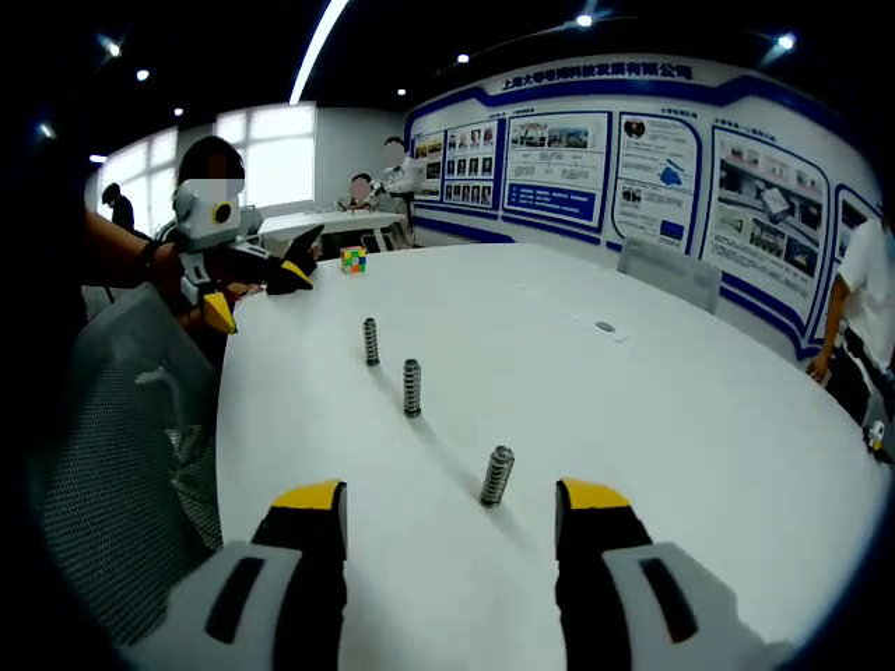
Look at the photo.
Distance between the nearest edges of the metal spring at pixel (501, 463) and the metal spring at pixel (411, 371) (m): 0.105
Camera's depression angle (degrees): 28
